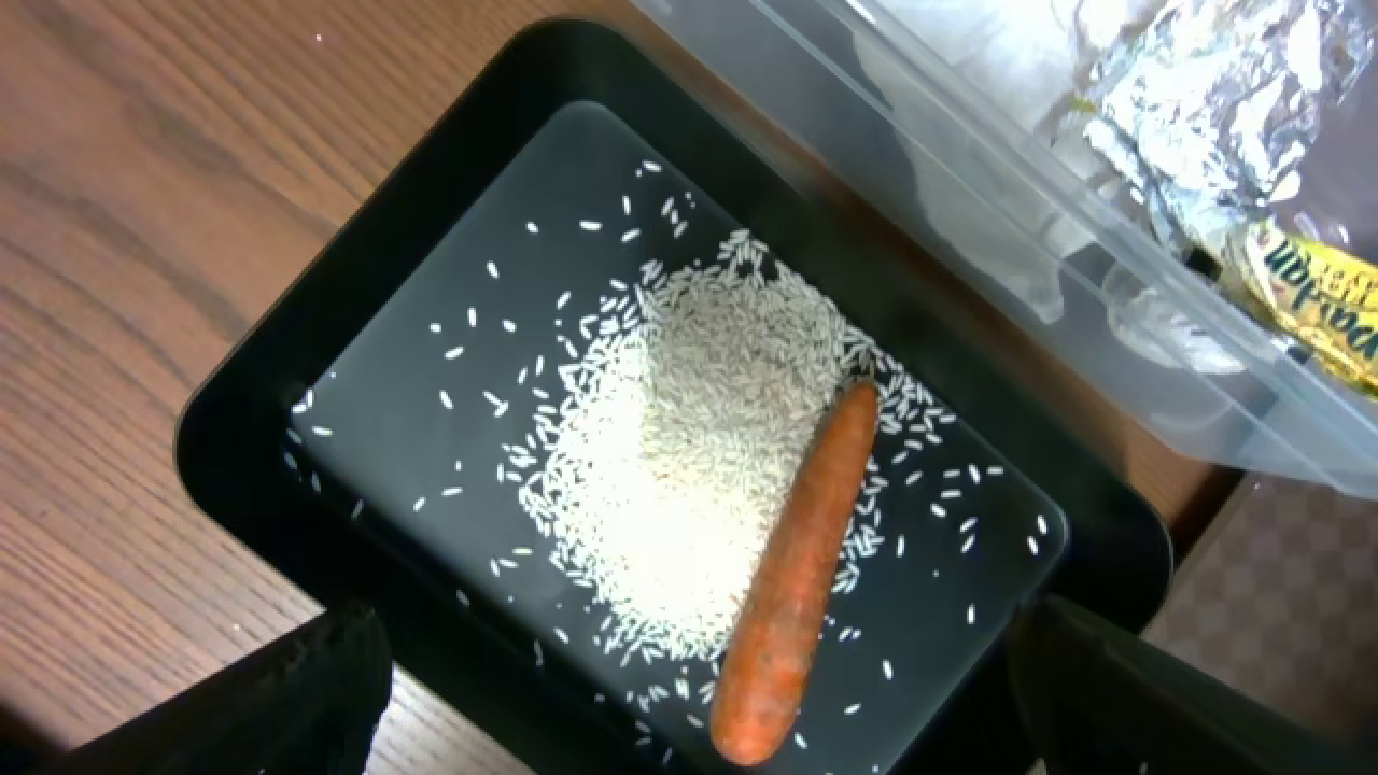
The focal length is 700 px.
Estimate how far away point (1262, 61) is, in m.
0.20
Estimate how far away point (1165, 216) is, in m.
0.20
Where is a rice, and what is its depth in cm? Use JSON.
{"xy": [690, 466], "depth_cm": 24.8}
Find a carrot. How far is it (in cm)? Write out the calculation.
Position in the image: (795, 580)
Opposite edges: (761, 560), (831, 580)
Apparent size = √((831 − 761)² + (580 − 560)²) = 73 px
True size ≈ 2.4 cm
Distance from the camera = focal length × true size ÷ apparent size = 700 × 2.4 ÷ 73 = 23.0 cm
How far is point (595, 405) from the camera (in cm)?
24.6
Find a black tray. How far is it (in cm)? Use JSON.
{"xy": [257, 410], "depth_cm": 22.5}
